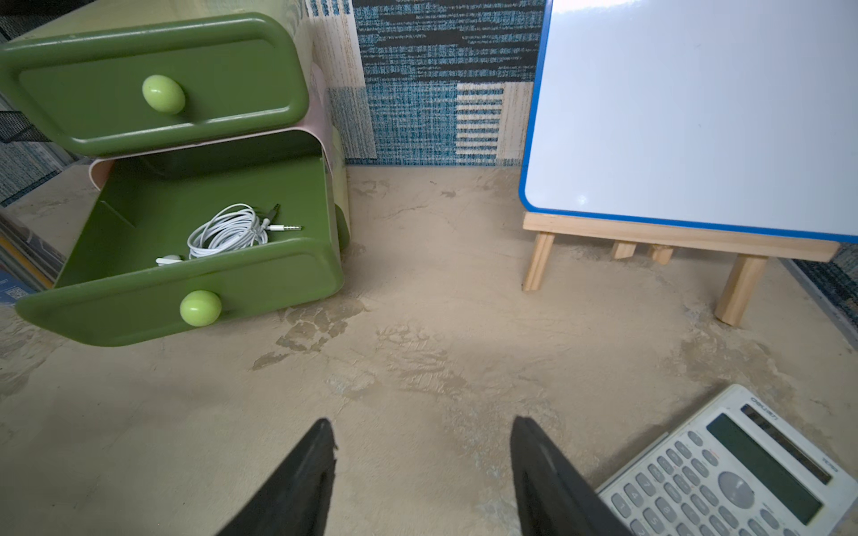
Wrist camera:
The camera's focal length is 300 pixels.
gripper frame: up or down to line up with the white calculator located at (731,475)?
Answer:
down
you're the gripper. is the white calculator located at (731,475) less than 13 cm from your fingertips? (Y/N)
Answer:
N
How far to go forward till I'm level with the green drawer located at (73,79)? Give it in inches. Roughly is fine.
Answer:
about 7 in
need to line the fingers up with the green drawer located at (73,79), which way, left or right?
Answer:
left
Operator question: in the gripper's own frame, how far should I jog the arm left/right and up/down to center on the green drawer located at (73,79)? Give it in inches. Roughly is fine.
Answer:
left 10 in, up 4 in
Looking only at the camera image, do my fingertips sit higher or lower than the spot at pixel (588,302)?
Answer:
lower
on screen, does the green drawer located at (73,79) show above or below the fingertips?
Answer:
above
